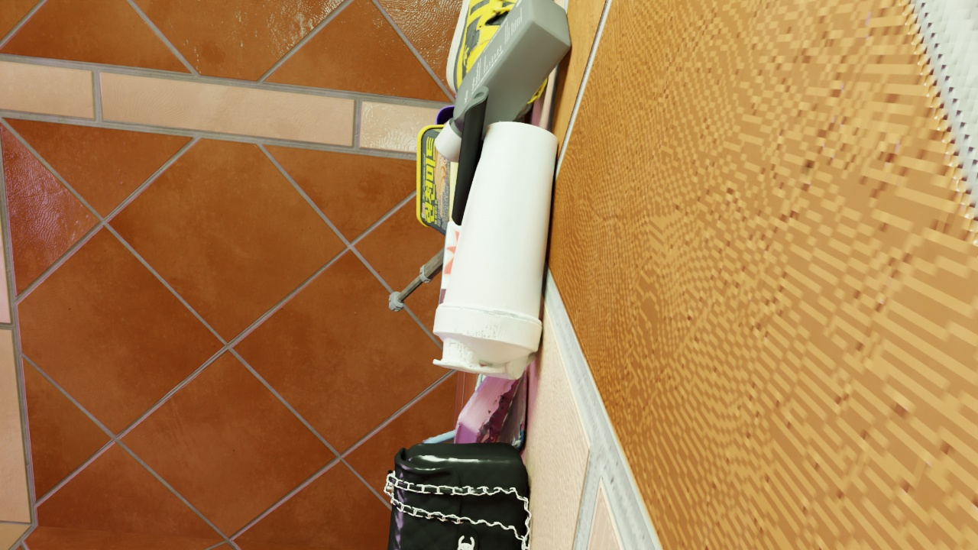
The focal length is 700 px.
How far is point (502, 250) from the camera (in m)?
0.578
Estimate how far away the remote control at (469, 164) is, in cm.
65.7
